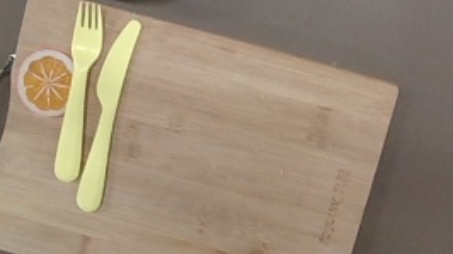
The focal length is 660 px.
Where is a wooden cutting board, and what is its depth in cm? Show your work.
Position in the image: (240, 184)
Endpoints: (6, 115), (363, 212)
Size in pixels = sqrt((363 - 6)^2 + (212 - 115)^2) = 370 px
Real size ≈ 32.5 cm
Distance = focal length * real size / size in pixels = 660 * 32.5 / 370 = 58.0 cm
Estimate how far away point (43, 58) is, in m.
0.570
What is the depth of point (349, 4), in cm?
58.0
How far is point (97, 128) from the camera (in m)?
0.575
